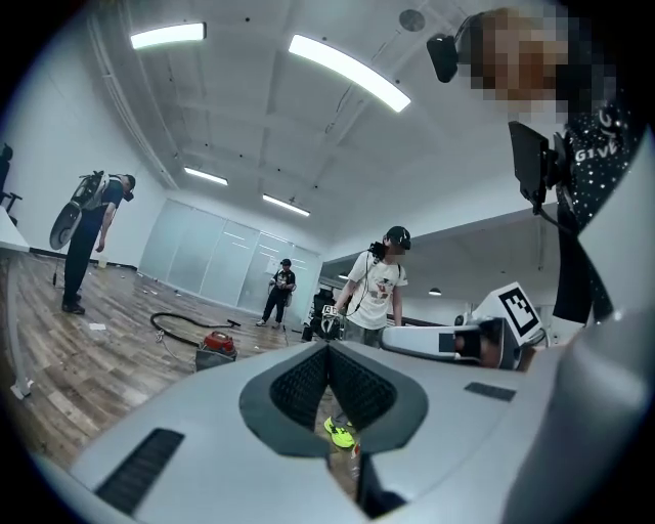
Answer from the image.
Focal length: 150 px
How much extra distance from the camera does the spot at (266,202) have compared with the point seen at (216,349)? [centimeters] Round it. Just the number.
Answer:
370
Which is closer: the spot at (416,161), the spot at (425,301)?
Answer:
spot at (416,161)
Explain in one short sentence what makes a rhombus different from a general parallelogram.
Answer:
A rhombus has four sides of equal length, while a general parallelogram only needs its opposite sides to be equal.
what depth is the spot at (313,136) at
[centimeters] Round it. Just the number.
Answer:
261
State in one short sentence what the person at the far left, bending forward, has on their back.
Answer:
The person at the far left has a backpack-like device on their back.
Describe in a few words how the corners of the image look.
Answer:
Dark, with a rounded fisheye vignette.
How much is the distance from the point seen at (216,349) to the spot at (305,146)? [centimeters] Round it. Just the number.
Answer:
375
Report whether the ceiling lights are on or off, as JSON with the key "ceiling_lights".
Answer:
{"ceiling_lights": "on"}
